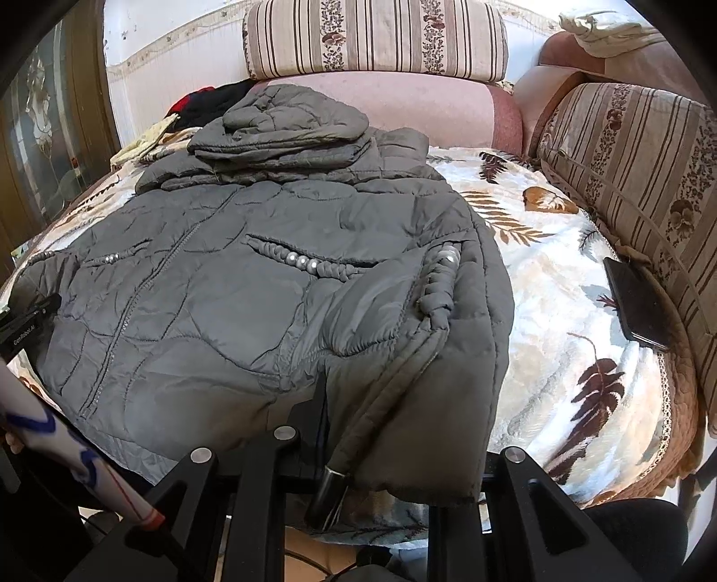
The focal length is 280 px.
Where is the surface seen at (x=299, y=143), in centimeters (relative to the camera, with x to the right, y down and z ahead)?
(-7.0, -21.4, 30.2)

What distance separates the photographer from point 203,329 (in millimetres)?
152

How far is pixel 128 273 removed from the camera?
0.630ft

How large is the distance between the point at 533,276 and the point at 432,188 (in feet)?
0.482

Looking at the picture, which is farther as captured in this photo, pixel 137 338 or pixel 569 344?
pixel 569 344

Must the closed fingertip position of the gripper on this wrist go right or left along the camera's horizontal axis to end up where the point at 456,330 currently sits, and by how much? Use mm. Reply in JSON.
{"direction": "right", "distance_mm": 35}

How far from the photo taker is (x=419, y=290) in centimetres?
11.7

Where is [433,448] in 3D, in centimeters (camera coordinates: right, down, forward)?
(2.1, 3.6, 6.3)

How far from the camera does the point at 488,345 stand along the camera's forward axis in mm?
84

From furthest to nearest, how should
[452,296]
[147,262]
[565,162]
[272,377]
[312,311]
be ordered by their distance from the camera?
[565,162] → [147,262] → [312,311] → [272,377] → [452,296]

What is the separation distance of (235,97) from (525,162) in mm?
911

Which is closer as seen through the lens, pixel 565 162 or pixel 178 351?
pixel 178 351

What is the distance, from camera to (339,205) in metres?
0.265

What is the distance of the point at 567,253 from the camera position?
0.269 meters

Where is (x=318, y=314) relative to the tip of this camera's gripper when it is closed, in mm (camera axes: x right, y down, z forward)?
(-22, -34, 34)

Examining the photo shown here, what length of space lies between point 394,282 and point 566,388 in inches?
5.91

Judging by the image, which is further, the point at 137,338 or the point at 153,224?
the point at 153,224

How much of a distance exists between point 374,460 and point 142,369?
0.150 meters

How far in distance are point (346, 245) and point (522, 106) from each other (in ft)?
2.636

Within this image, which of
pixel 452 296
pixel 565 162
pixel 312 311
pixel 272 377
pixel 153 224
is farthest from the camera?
pixel 565 162

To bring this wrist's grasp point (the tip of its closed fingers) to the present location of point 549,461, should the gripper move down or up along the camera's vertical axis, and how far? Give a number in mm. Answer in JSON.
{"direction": "down", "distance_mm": 62}

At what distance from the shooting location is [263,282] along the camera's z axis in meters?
0.185

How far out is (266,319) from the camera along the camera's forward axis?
16.2 cm

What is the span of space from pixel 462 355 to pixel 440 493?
1.76 inches

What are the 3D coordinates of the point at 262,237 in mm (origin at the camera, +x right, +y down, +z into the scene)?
(-79, -63, 223)

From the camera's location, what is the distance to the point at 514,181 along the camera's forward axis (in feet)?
1.359

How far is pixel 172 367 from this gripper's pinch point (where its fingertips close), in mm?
106
